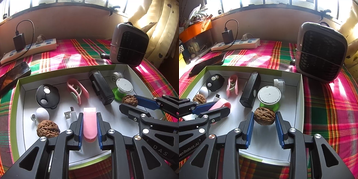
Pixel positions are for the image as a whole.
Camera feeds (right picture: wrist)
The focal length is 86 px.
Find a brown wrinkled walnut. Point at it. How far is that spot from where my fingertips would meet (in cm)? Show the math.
Where the fingertips would meet: at (264, 116), depth ≈ 12.9 cm
Brown wrinkled walnut: at (264, 116), depth ≈ 10.6 cm
Forward = object depth - fingertip depth = 10.6 - 12.9 = -2.3 cm
Right of the fingertips ≈ 0.0 cm
Down from the fingertips ≈ -0.6 cm
Total distance = sqrt(forward^2 + right^2 + down^2) = sqrt((-2.3)^2 + 0.0^2 + (-0.6)^2) = 2.4 cm
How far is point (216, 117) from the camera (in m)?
0.10
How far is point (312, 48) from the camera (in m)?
0.13
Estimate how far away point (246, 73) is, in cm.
17.7
